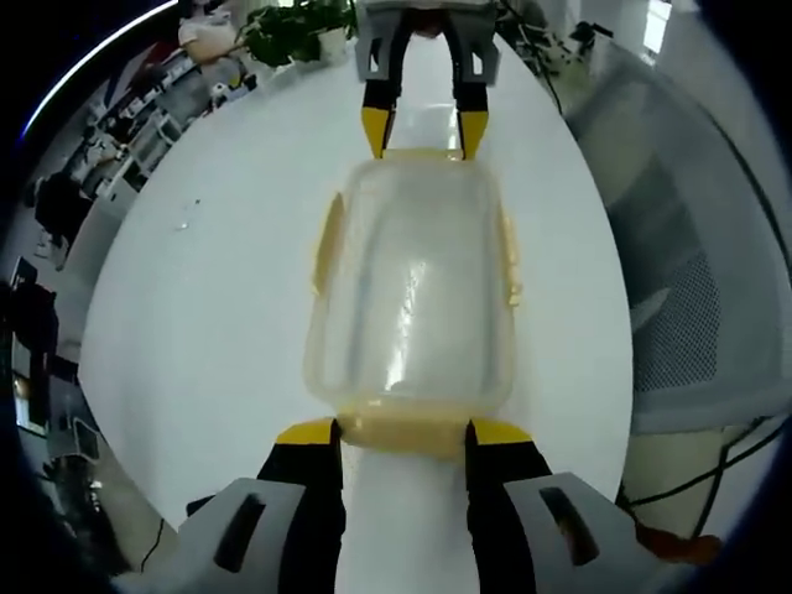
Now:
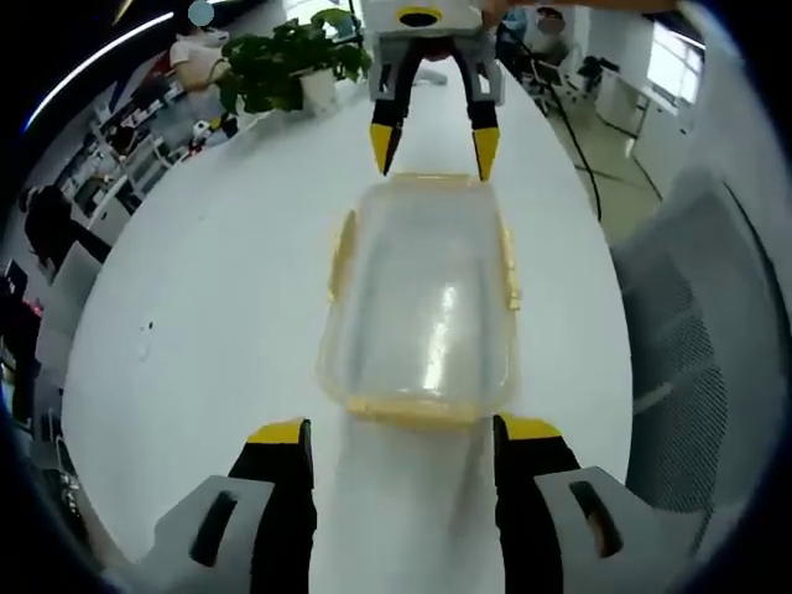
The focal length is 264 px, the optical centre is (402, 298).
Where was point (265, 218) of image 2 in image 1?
[303, 116]
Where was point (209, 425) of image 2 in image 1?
[254, 230]
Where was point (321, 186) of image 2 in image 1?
[345, 96]
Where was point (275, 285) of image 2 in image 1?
[318, 141]
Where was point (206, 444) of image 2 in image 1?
[247, 246]
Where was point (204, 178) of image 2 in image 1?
[235, 116]
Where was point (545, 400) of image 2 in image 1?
[518, 174]
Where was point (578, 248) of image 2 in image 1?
[535, 114]
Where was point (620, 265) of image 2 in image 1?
[573, 128]
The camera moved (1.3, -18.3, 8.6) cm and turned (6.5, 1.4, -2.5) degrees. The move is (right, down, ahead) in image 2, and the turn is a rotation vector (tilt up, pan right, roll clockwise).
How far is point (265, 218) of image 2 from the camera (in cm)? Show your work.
Same point in image 1: (303, 116)
Lens distortion: too large to triangulate
Depth ≈ 31.2 cm
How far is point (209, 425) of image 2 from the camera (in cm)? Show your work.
Same point in image 1: (254, 230)
Lens distortion: too large to triangulate
Depth ≈ 18.5 cm
